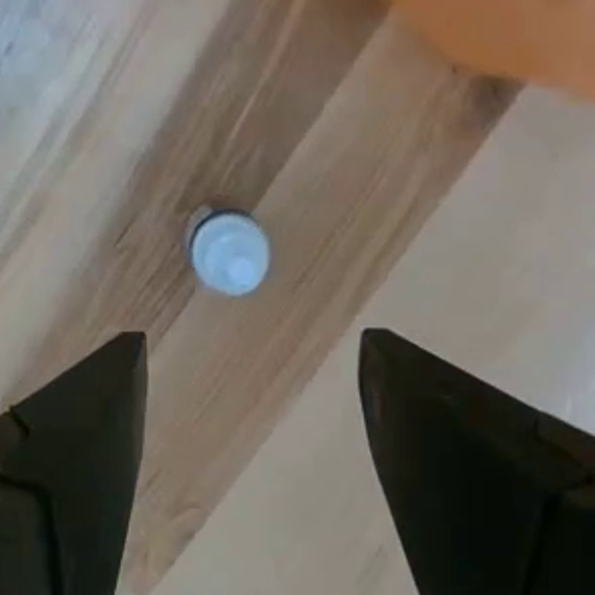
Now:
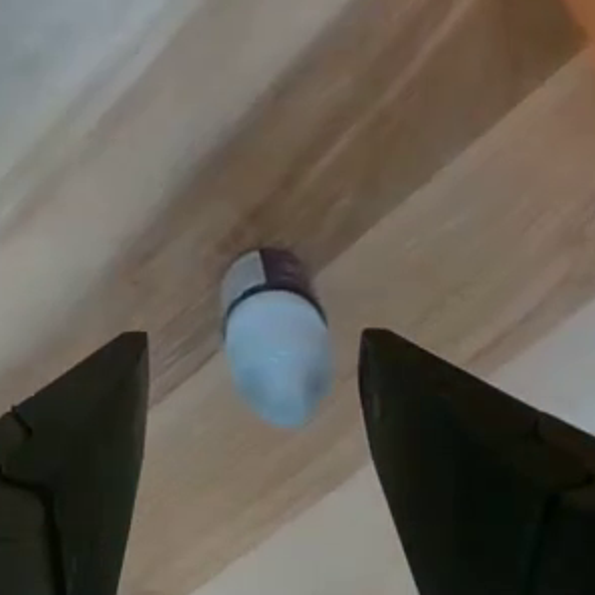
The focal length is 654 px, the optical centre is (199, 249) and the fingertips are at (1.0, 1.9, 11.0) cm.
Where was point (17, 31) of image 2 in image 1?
out of view
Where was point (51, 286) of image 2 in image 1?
[60, 267]
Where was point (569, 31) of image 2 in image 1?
[378, 0]
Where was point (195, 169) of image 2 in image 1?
[146, 156]
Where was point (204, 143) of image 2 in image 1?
[147, 135]
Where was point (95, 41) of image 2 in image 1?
[53, 84]
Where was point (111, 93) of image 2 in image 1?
[72, 117]
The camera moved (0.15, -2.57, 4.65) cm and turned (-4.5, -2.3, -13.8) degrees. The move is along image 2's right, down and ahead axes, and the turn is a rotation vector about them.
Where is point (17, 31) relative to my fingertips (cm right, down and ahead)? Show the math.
Match in image 1: out of view, so can't triangulate
Estimated depth ~ 12.7 cm
Right of the camera = (x - centre x) * depth / focal length = (17 - 199) * 12.7 / 654 = -3.5 cm
Down from the camera = (y - centre y) * depth / focal length = (31 - 249) * 12.7 / 654 = -4.2 cm
From the fingertips = (right, down, depth) - fingertips = (-3.5, -4.2, 12.7) - (1.0, 1.9, 11.0) = (-4.5, -6.1, 1.7) cm
Between the fingers? no
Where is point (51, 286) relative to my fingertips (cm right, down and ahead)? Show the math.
Match in image 1: (60, 267)
Lens distortion: small
Without the rotation = (60, 267) rotated by (4.5, 2.3, 13.8) degrees = (92, 186)
Parallax in y = 186 - 286 = -100 px
Pixels from centre = 186 - 249 = -63 px
Depth = (focal length * move down - pixels from centre * move ahead) / parallax = (654 * (-2.57) - (-63) * 4.65) / (-100) = (-1680.78 - (-292.95)) / (-100) = -1387.83 / (-100) = 13.9 cm
Right of the camera = (x - centre x) * depth / focal length = (51 - 199) * 13.9 / 654 = -3.1 cm
Down from the camera = (y - centre y) * depth / focal length = (286 - 249) * 13.9 / 654 = 0.8 cm
From the fingertips = (right, down, depth) - fingertips = (-3.1, 0.8, 13.9) - (1.0, 1.9, 11.0) = (-4.1, -1.1, 2.9) cm
Between the fingers? no
